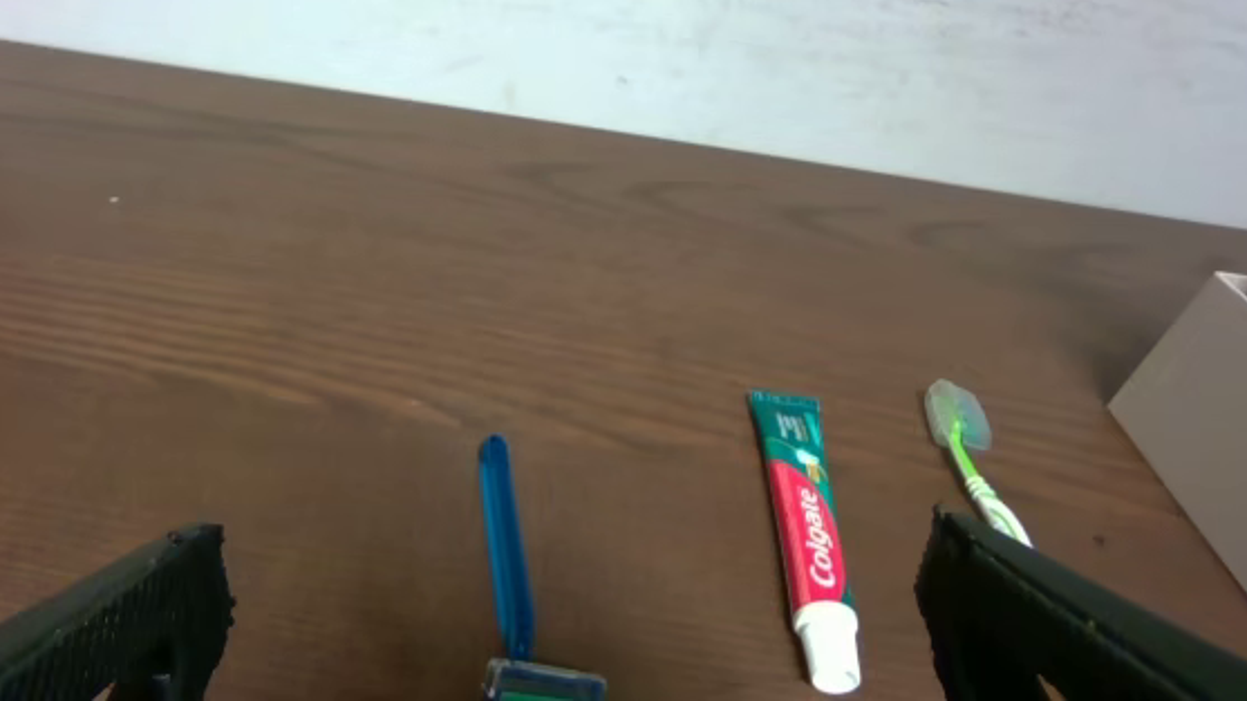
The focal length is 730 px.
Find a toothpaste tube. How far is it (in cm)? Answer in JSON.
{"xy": [786, 413], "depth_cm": 34.0}
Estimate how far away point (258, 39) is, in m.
0.569
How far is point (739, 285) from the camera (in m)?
0.443
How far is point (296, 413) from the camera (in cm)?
31.5
